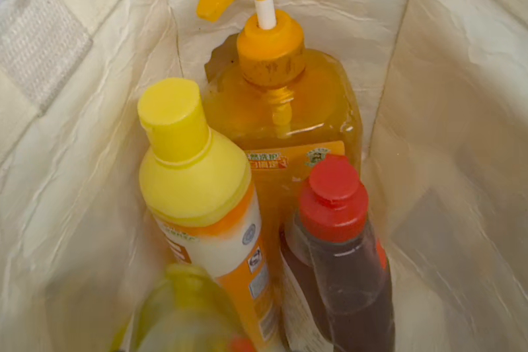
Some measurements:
A grasp on the red cap at pixel (332, 196) requires a jaw opening of about 0.03 meters.
Measured from the camera, the closer of the orange bottle at pixel (279, 102) and the yellow cap at pixel (170, 108) is the yellow cap.
